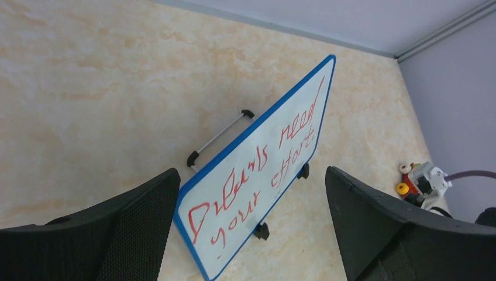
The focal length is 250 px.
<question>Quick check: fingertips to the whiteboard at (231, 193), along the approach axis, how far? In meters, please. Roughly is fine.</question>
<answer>Approx. 0.05 m.</answer>
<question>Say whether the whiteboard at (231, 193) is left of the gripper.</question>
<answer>yes</answer>
